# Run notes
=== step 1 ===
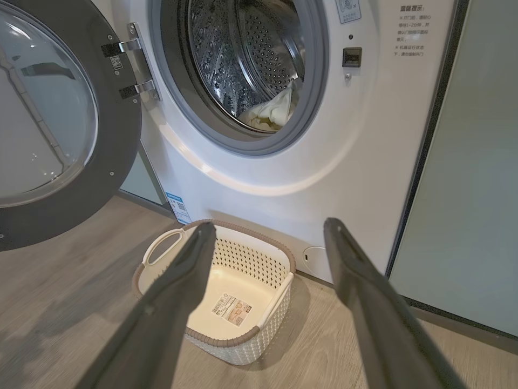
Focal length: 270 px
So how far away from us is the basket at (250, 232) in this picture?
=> About 572mm.
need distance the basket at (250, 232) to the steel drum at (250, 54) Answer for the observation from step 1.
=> About 499mm.
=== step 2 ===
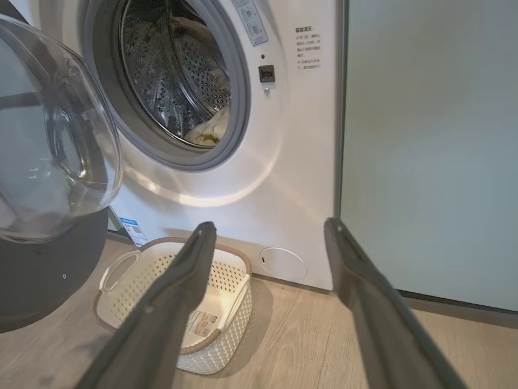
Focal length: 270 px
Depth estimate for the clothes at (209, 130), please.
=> About 629mm.
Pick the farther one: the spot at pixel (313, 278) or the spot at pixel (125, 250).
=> The spot at pixel (125, 250).
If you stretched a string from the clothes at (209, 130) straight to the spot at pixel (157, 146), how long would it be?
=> About 135mm.
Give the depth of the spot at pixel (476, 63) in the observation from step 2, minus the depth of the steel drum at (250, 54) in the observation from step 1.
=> -477mm.
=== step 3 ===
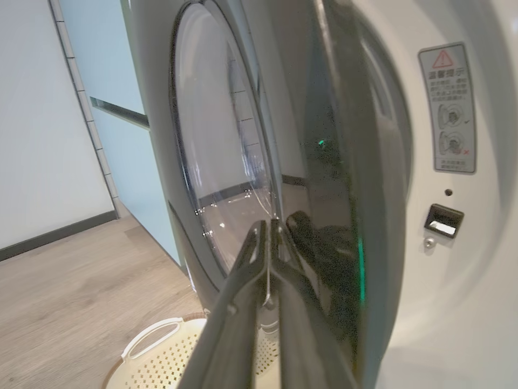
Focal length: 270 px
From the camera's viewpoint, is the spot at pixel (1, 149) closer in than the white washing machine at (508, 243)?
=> No.
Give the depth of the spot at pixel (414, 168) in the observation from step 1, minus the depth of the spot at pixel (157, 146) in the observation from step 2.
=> -224mm.
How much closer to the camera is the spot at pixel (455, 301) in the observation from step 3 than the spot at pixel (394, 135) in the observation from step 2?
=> 140mm.
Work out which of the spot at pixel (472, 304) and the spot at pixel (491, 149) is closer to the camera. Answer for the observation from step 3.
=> The spot at pixel (491, 149).
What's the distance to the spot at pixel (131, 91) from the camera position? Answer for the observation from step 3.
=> About 524mm.
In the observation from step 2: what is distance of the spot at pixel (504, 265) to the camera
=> About 378mm.
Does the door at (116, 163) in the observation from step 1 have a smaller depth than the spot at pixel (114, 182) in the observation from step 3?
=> Yes.
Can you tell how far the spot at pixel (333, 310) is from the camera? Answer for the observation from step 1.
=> About 554mm.
